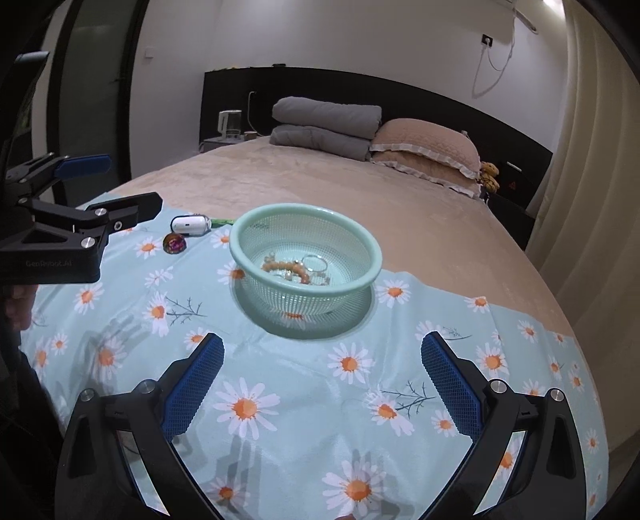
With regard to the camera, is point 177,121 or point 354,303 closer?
point 354,303

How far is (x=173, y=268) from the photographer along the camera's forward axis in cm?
33.7

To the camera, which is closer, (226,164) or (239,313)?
(239,313)

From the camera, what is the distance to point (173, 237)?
15.05 inches

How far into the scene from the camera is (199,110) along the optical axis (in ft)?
5.977

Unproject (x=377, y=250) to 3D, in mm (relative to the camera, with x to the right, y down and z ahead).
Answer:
(82, -22, 342)

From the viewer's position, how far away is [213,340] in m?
0.103

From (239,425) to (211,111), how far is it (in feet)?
8.109

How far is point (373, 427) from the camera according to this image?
0.211 metres

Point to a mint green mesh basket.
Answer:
[360, 244]

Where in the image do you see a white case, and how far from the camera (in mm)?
(191, 225), 419 mm

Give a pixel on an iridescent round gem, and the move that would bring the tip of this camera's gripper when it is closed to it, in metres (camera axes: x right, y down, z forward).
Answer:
[175,243], offset (-0.254, -0.075, 0.249)

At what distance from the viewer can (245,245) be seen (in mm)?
351

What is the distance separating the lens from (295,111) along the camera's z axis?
124.7 cm

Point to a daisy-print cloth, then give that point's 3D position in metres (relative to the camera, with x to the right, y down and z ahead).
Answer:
[304, 384], at (-0.016, 0.128, 0.245)

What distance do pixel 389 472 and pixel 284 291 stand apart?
0.218m

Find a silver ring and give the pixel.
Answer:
[314, 264]

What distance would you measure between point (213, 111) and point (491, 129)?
234.3cm

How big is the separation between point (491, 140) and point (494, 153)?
94mm

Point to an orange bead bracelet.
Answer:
(286, 266)

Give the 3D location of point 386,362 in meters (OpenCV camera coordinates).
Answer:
(0.083, 0.119, 0.281)

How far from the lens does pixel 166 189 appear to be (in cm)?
60.0

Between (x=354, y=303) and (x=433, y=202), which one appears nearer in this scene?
(x=354, y=303)
